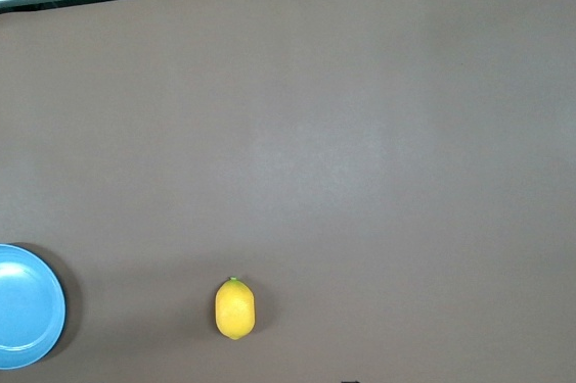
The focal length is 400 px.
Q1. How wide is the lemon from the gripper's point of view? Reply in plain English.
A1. 57 millimeters wide.

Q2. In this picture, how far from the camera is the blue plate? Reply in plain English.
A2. Around 622 millimeters.

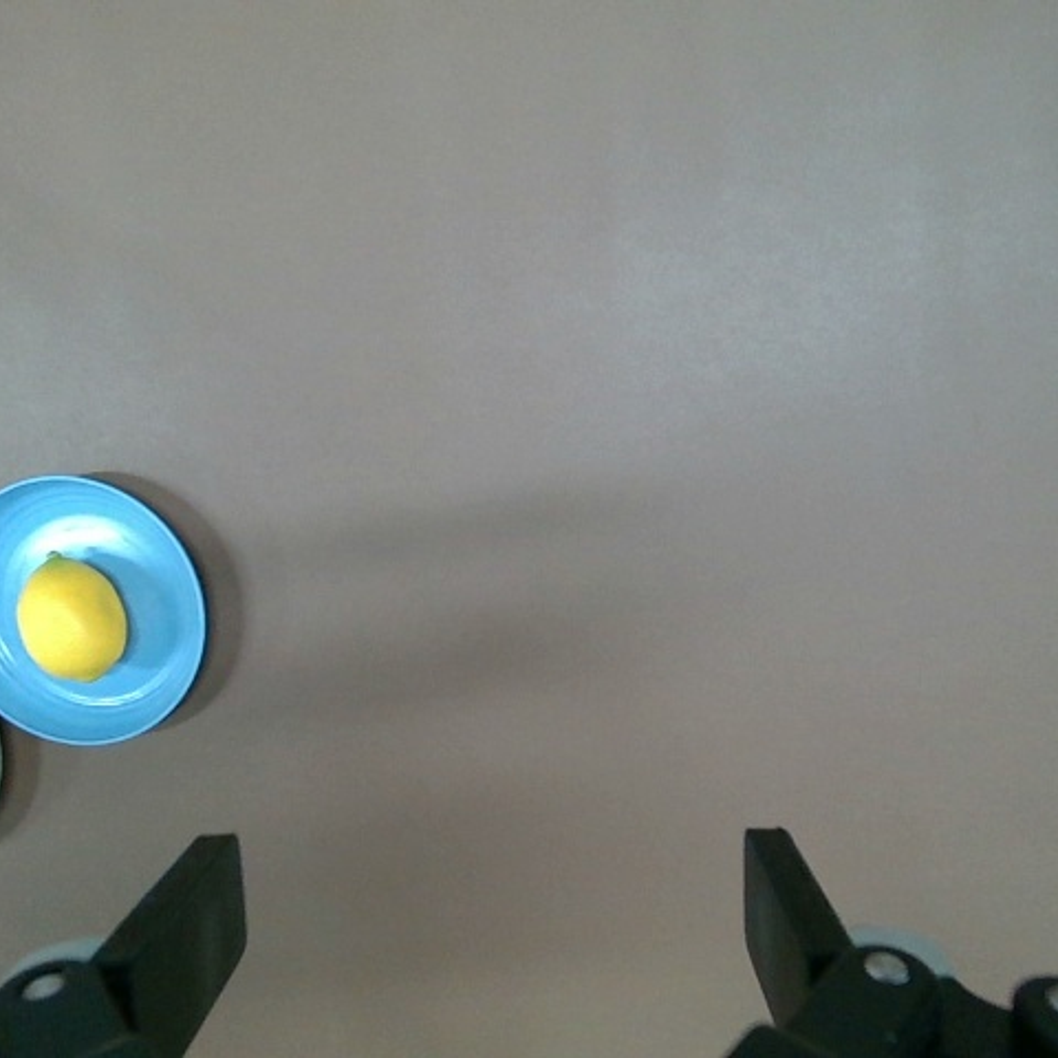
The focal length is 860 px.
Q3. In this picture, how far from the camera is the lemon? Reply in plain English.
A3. Around 564 millimeters.

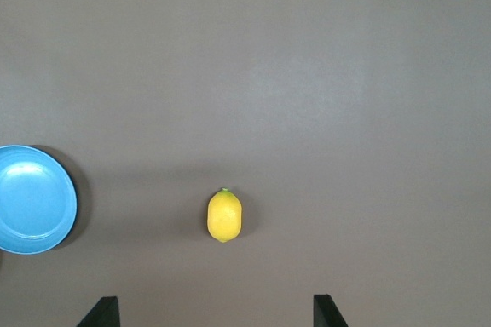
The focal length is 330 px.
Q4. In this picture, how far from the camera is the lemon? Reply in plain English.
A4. Around 551 millimeters.

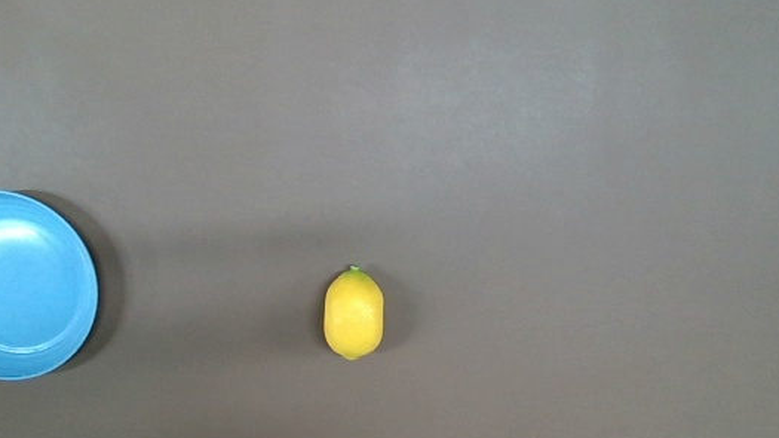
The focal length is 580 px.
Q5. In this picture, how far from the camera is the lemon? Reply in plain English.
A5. Around 552 millimeters.

